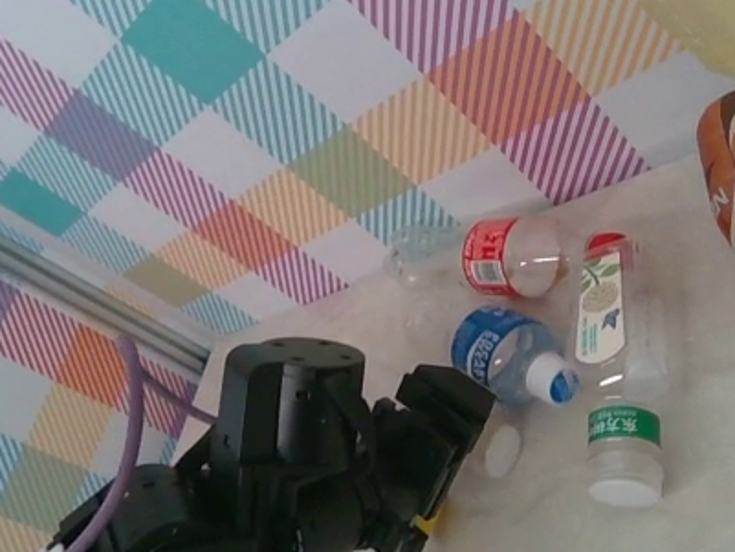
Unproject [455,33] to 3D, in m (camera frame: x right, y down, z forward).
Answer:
(0.061, -0.169, 0.516)

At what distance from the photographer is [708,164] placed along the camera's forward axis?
0.455m

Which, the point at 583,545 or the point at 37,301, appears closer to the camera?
the point at 583,545

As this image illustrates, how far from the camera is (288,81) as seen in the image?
583 millimetres

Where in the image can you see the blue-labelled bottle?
(506, 351)

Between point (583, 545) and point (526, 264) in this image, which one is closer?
point (583, 545)

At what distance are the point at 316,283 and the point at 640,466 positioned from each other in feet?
1.603

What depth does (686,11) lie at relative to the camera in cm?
19.3

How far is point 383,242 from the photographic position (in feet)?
2.399

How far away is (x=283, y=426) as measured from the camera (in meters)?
0.342

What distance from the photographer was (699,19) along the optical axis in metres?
0.191

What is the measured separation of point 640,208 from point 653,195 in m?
0.013

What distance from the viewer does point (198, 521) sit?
1.065 ft

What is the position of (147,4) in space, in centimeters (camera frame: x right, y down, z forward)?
(-16.6, -20.4, 55.1)

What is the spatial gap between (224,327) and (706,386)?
25.94 inches

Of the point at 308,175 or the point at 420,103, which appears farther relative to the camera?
the point at 308,175

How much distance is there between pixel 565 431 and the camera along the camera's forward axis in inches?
19.14

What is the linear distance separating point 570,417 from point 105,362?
67.6 cm
